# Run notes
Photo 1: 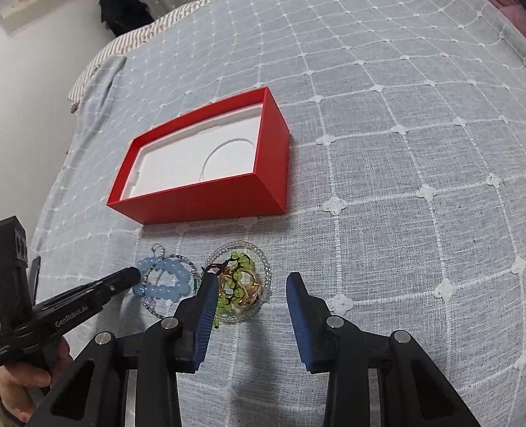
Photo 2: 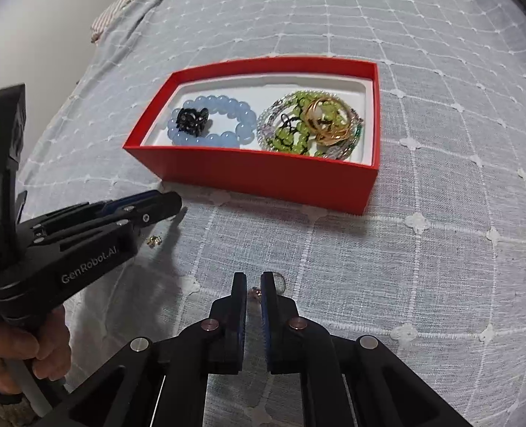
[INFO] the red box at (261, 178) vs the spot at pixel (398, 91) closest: The red box at (261, 178).
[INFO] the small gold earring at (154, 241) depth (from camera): 17.3cm.
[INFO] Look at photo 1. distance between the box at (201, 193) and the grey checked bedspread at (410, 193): 15.3cm.
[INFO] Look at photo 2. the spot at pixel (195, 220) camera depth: 17.1cm.
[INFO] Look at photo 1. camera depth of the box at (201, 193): 16.2cm.
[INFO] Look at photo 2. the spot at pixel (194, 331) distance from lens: 7.0cm.
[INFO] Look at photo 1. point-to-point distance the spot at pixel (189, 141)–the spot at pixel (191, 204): 7.5cm.
